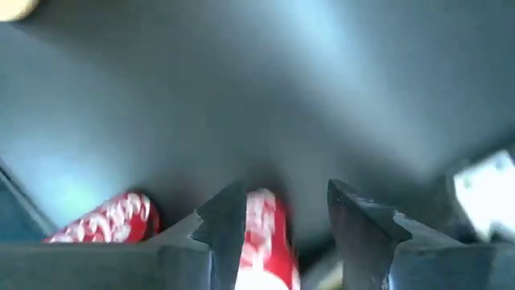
the red can at pixel (x=122, y=221) vertical offset from gripper line, gripper frame	down 0.088 m
the red can at pixel (x=122, y=221) side relative to gripper (left/right)	left
axial distance tip to the red can at pixel (x=122, y=221)	0.096 m
